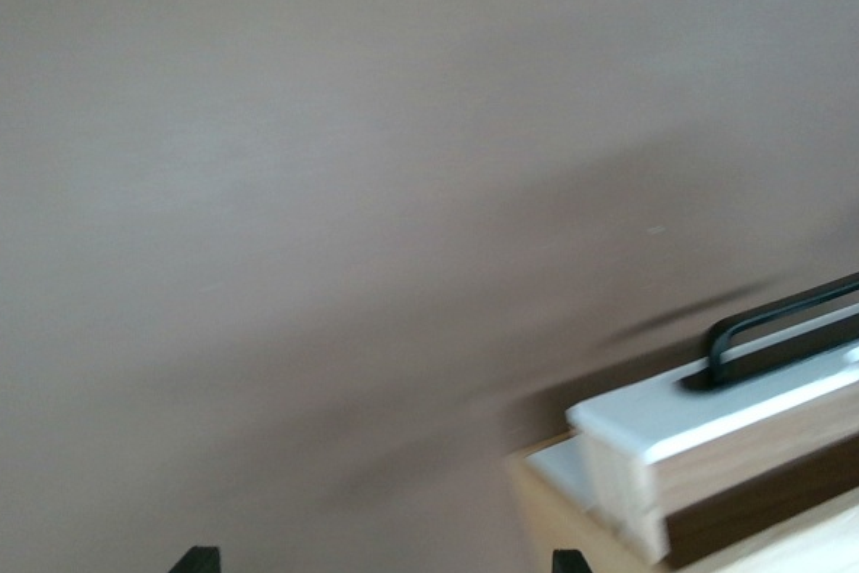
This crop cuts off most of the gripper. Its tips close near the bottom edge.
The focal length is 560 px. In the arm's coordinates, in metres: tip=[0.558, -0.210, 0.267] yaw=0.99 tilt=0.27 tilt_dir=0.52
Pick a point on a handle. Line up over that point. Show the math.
Handle: pixel (785, 306)
Spot straight below the gripper: (322, 360)
Error right in the image ≈ 0.272 m
Error up in the image ≈ 0.045 m
Image right, in the arm's axes = (cos(yaw), sin(yaw)) = (cos(0.99), sin(0.99)) = (0.549, 0.836)
Image up, in the arm's axes = (-sin(yaw), cos(yaw)) = (-0.836, 0.549)
Move = error right × image right + error up × image up = 0.272 × (0.549, 0.836) + 0.045 × (-0.836, 0.549) = (0.112, 0.252) m
Target = tip + move = (0.558, -0.210) + (0.112, 0.252) = (0.670, 0.042) m
Length of the move = √(0.112² + 0.252²) = 0.276 m
Lined up before the move (within 0.02 m)? 0.276 ≥ 0.02, so no
